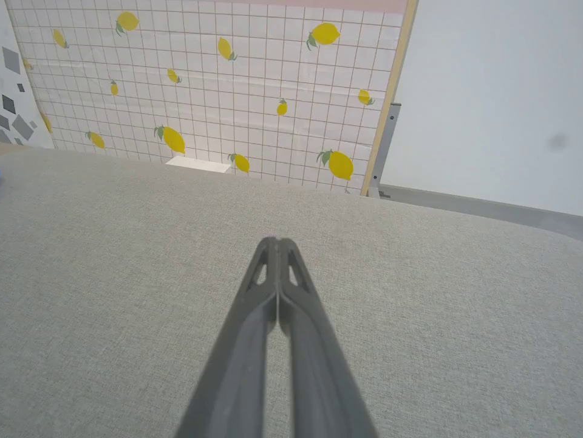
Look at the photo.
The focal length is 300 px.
1. what depth is the surface at (x=219, y=100) at
Roughly 92 centimetres.
2. which one is more distant the surface at (x=537, y=312) or the surface at (x=252, y=53)
The surface at (x=252, y=53) is more distant.
3. what is distance of the surface at (x=6, y=206) to the camera
36 centimetres.
4. camera to the surface at (x=207, y=260) longer than camera to the surface at (x=467, y=163)? True or false?
False.
